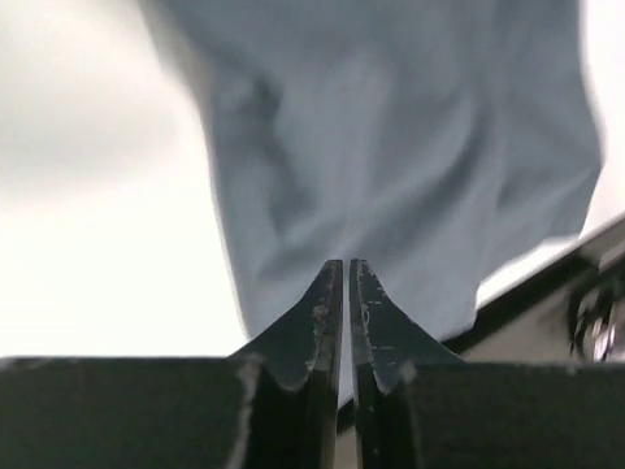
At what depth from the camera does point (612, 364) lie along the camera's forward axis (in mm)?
33

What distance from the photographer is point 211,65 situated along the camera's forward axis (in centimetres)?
16.5

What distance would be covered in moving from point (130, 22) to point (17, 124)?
0.046 metres

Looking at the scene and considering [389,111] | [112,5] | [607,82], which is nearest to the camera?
[112,5]

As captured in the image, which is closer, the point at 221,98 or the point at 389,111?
the point at 221,98

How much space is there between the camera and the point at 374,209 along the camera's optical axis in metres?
0.230

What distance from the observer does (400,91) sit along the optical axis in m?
0.209

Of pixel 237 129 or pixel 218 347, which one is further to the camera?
pixel 218 347

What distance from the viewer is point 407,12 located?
0.192 metres

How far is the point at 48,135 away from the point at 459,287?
0.733 ft

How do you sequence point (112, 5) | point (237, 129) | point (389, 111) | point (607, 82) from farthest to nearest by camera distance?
point (607, 82) > point (389, 111) > point (237, 129) > point (112, 5)

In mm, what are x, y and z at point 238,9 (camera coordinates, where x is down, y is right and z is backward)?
(-70, -23, -156)

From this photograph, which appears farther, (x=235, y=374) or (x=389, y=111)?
(x=389, y=111)

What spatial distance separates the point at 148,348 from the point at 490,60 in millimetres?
201

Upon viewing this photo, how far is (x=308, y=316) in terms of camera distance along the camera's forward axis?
3.95 inches

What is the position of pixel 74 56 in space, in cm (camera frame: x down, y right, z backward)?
(-5.4, -7.2, -15.6)

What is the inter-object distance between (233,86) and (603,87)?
235mm

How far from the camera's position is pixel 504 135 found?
0.260 m

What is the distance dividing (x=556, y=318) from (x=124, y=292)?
1.032 ft

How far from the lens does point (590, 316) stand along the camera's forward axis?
0.382 metres

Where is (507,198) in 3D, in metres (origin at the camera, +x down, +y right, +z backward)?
(-0.021, 0.113, -0.283)

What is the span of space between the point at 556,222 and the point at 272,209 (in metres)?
0.212

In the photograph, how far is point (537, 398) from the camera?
31 mm
